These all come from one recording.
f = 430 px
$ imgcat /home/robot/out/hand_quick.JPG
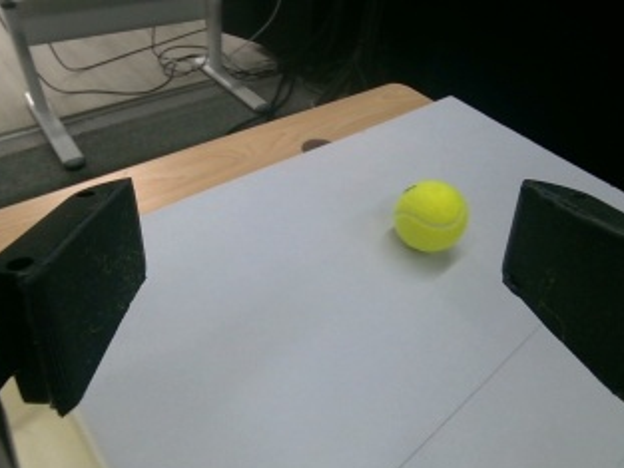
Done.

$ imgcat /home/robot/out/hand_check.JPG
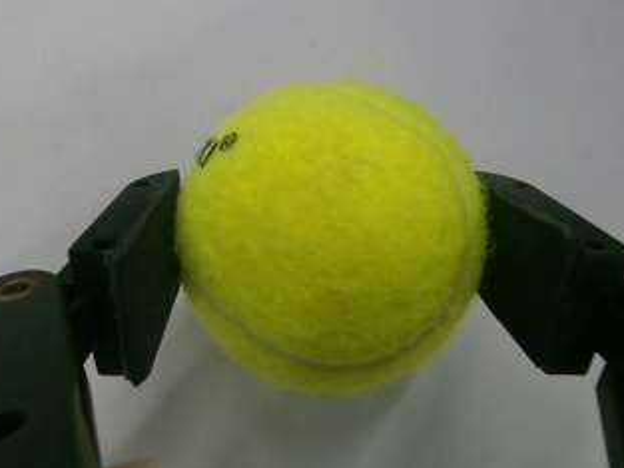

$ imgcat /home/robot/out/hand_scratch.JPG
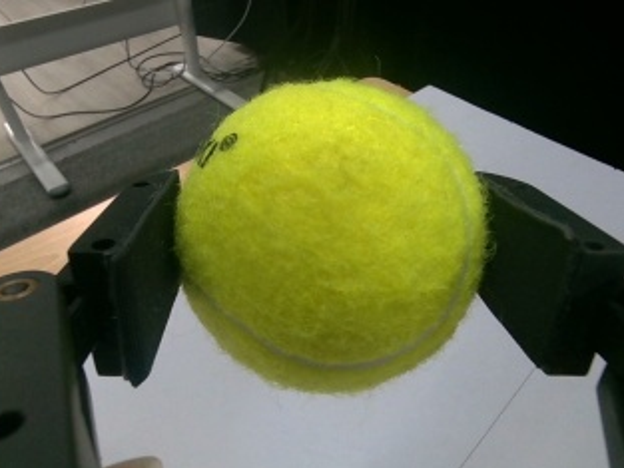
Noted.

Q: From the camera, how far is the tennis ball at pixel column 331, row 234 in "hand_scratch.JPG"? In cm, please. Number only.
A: 8.3
